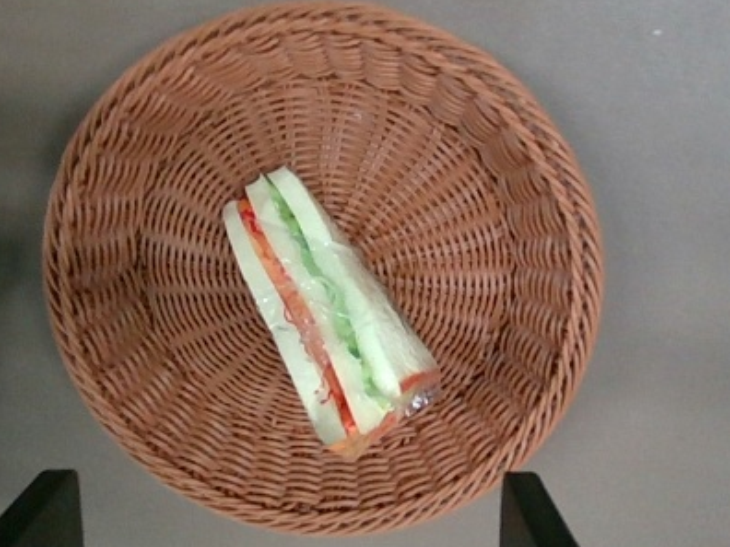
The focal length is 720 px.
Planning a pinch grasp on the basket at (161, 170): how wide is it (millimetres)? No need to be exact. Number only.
290
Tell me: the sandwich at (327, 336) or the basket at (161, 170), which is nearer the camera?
sandwich
